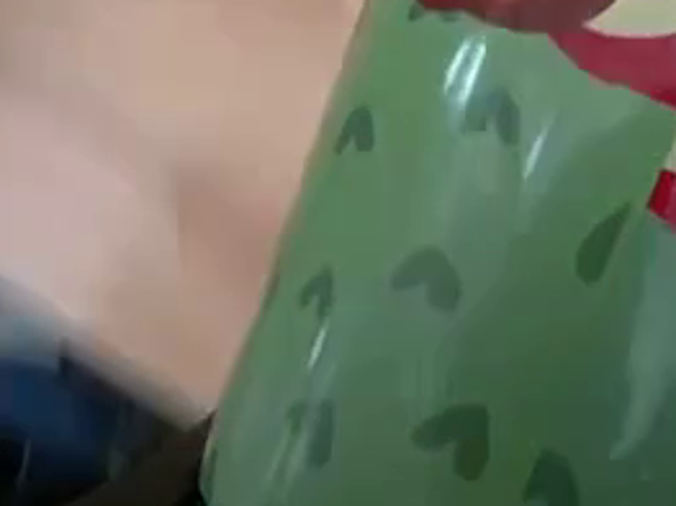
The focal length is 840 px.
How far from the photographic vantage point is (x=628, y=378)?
65 mm

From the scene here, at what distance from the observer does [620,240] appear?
6.4 centimetres

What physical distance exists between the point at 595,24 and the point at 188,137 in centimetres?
27.9

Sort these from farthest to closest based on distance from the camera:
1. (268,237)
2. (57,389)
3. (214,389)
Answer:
(57,389) → (214,389) → (268,237)

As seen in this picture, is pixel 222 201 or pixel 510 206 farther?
pixel 222 201

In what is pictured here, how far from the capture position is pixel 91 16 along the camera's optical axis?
12.61 inches

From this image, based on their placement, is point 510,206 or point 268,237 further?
point 268,237

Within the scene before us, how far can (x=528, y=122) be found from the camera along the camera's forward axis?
0.216ft

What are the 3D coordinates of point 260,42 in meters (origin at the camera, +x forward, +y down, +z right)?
(0.278, -0.068, -0.024)

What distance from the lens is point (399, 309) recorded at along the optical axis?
70mm

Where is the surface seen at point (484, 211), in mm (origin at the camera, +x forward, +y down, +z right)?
(67, -3, 12)

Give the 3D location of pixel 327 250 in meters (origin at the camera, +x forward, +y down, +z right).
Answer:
(0.075, 0.000, -0.001)

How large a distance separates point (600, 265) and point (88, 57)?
30.6cm

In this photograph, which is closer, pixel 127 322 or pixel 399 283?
pixel 399 283

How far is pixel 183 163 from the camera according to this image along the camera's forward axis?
34.4 cm

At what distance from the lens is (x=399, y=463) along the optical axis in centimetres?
6.9

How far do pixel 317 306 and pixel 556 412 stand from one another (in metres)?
0.023

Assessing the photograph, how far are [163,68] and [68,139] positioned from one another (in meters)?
0.089

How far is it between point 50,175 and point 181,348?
0.108 m

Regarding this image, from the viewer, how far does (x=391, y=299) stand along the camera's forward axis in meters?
0.070

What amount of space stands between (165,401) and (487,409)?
0.459 meters

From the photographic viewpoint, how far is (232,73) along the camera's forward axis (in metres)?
0.295

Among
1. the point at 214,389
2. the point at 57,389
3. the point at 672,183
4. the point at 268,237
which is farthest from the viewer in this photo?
the point at 57,389
